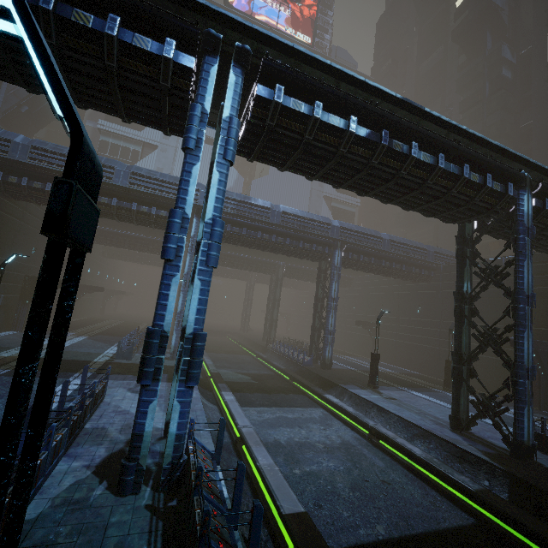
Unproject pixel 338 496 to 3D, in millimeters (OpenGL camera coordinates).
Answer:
(2079, -7146, -8812)

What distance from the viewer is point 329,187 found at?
56531 mm

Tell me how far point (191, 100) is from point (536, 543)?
16405 mm

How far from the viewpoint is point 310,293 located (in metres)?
57.8

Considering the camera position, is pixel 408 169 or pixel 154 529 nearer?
pixel 154 529

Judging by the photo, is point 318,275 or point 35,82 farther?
point 318,275

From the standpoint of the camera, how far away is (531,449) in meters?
10.8

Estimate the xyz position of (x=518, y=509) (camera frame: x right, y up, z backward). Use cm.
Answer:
(722, -697, -809)

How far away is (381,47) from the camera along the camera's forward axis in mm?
69125

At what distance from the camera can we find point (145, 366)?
640cm

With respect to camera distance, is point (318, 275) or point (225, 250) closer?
point (318, 275)

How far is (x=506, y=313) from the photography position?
1185 cm

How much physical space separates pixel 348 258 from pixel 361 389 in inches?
479

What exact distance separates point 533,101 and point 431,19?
37933 millimetres

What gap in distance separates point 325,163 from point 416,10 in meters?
80.0

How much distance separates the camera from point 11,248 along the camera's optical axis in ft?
72.3

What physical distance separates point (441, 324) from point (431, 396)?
11.4 metres

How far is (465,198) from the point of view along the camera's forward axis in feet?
38.3

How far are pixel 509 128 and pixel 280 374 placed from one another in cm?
4561

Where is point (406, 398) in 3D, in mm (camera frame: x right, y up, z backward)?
(8759, -8248, -18141)

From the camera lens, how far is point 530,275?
11.8 m

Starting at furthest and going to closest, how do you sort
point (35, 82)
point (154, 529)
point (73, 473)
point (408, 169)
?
point (408, 169), point (35, 82), point (73, 473), point (154, 529)

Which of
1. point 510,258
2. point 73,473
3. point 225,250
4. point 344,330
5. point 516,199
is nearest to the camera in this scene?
point 73,473
